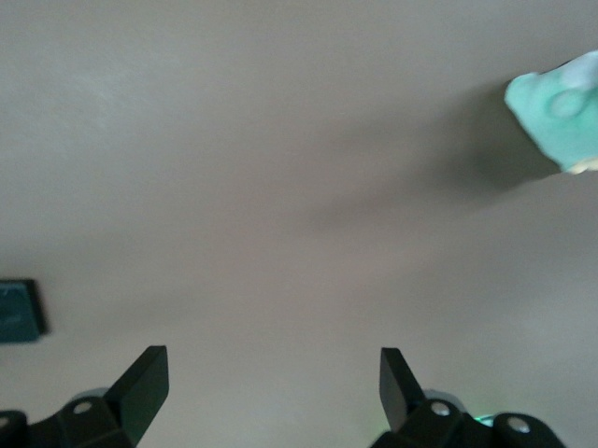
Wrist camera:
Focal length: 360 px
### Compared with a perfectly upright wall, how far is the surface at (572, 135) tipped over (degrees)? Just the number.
7

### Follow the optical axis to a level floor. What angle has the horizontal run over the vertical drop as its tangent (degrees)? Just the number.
20

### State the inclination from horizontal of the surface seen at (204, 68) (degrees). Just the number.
0

